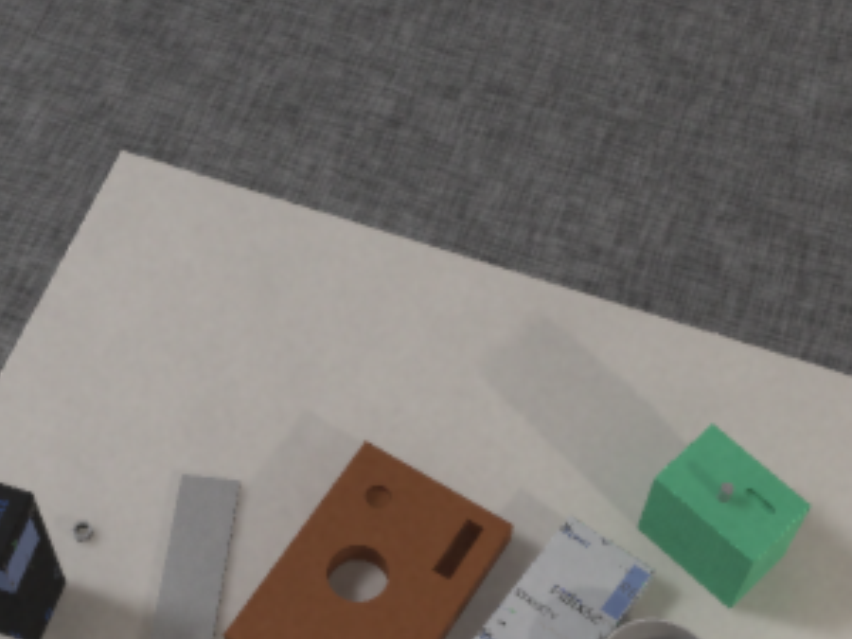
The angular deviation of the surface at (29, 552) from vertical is 0°.
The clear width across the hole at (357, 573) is 3.2cm.
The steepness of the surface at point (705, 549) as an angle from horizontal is 90°.
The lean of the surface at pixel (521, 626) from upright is 90°.
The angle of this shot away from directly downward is 32°.
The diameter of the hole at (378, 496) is 1.4cm.
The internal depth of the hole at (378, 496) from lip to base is 0.5cm.
